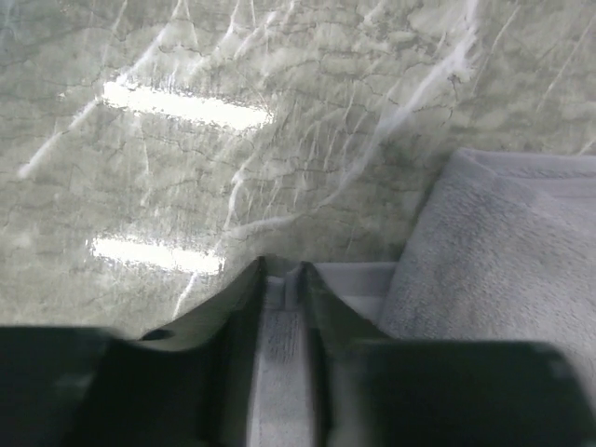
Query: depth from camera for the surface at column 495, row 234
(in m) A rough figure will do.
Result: 0.15 m.
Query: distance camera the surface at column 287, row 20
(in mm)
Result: 133 mm.
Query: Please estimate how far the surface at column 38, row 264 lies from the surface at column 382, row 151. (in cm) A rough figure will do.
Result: 15 cm.
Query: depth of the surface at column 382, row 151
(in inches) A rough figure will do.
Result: 6 in.
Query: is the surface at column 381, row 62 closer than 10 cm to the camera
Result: No.
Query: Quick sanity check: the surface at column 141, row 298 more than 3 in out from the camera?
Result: Yes.
